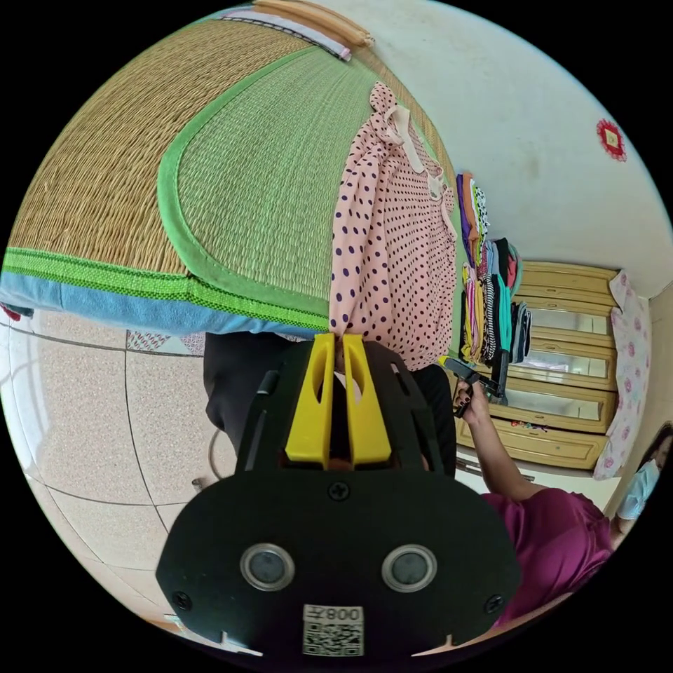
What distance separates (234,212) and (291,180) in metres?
0.090

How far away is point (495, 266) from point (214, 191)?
208.0 centimetres

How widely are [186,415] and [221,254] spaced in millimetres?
869

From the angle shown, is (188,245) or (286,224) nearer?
(188,245)

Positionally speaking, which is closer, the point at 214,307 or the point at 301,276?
the point at 214,307

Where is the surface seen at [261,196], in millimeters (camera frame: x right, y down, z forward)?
(-79, -148, 160)

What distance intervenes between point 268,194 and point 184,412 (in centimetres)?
90.5

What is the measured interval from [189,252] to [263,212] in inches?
3.37

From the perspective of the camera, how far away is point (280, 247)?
7.24 inches

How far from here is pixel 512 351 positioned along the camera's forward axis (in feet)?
4.172

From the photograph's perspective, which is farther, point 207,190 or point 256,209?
point 256,209

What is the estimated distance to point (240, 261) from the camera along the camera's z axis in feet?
0.513

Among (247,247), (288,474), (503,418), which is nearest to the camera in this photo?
(288,474)

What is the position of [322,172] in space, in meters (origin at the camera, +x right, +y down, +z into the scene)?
(-0.022, -0.233, 0.211)

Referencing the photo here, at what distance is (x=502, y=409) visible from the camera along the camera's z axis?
1647 millimetres

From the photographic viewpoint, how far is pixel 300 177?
0.189 m

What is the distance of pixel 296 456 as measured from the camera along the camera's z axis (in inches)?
2.43

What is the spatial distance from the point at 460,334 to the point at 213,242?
1.098m

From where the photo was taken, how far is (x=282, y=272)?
0.189 metres

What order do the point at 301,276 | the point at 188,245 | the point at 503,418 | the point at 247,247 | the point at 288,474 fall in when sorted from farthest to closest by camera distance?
1. the point at 503,418
2. the point at 301,276
3. the point at 247,247
4. the point at 188,245
5. the point at 288,474

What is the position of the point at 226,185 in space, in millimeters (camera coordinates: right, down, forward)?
(-106, -146, 131)

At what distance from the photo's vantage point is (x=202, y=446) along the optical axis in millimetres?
726

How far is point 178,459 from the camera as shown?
2.091ft
